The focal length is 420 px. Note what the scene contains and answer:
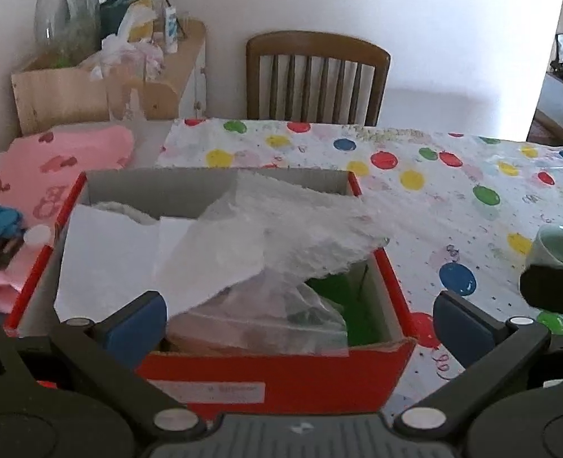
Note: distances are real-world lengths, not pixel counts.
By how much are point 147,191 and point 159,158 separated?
0.215 metres

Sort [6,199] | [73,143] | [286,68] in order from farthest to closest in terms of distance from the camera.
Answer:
[286,68] → [73,143] → [6,199]

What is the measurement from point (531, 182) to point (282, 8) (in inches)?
35.99

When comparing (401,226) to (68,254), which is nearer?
(68,254)

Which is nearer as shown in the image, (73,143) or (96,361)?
(96,361)

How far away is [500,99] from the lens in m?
1.402

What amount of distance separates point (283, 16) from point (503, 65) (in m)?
0.825

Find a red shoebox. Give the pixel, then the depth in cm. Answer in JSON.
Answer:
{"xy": [271, 374], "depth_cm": 26.4}

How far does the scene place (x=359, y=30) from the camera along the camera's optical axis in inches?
48.42

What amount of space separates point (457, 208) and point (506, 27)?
1095mm

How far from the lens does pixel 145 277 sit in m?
0.307

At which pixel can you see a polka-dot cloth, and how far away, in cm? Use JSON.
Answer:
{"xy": [463, 179], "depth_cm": 62.4}

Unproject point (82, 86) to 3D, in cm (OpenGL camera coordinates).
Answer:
(-36.5, 25.1, -67.6)

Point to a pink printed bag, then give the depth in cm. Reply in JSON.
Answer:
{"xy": [45, 168], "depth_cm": 55.5}

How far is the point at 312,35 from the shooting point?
1.200 m

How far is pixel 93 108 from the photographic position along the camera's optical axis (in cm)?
70.4

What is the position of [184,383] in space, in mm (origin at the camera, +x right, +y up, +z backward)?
(-65, -104, -267)

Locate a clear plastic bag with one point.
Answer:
[282,315]

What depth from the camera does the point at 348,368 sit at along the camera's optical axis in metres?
0.262

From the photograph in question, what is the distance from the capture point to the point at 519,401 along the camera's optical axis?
5.9cm

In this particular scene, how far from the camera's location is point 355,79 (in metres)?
1.261
